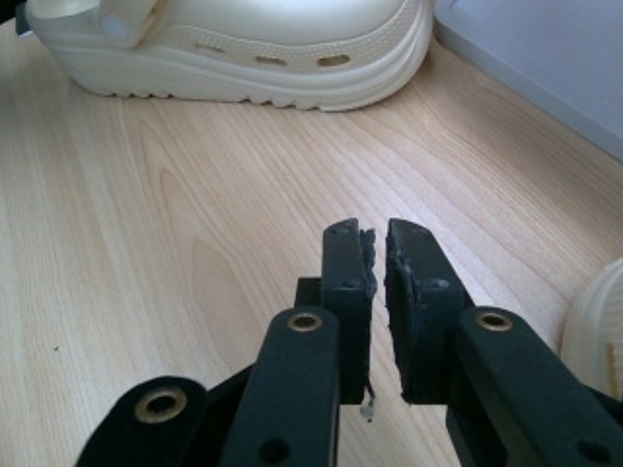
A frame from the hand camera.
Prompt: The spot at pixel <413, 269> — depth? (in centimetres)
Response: Looks like 8.2 cm.

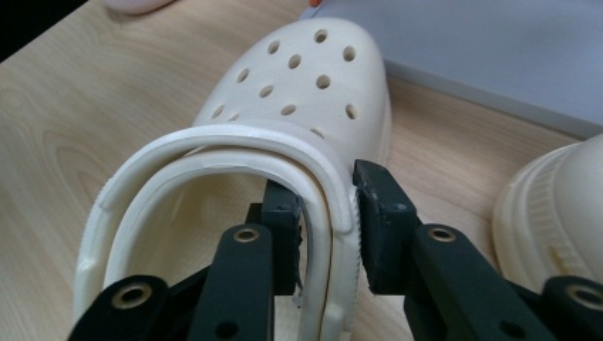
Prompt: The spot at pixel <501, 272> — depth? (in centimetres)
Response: Looks like 14.7 cm.

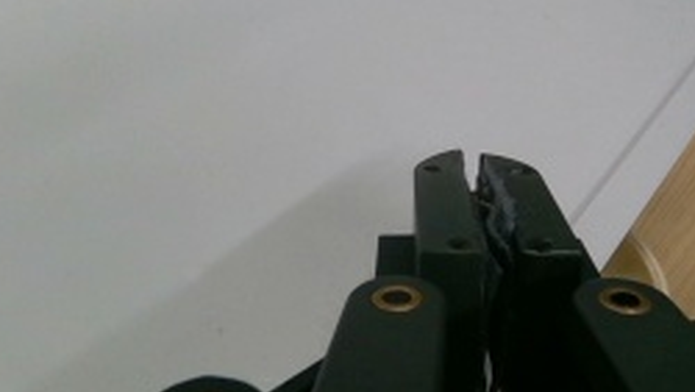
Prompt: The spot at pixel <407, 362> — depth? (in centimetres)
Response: Looks like 6.0 cm.

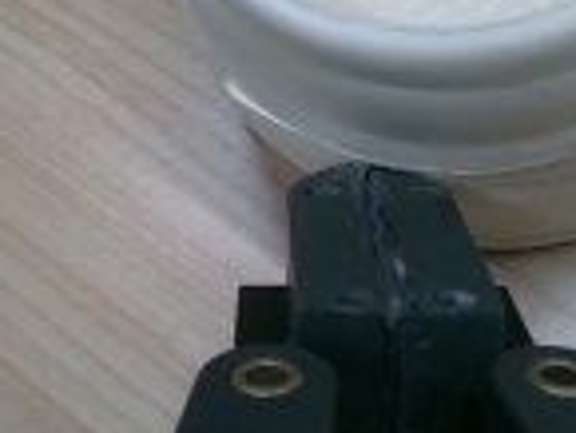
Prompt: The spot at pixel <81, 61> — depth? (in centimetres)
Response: Looks like 15.5 cm.

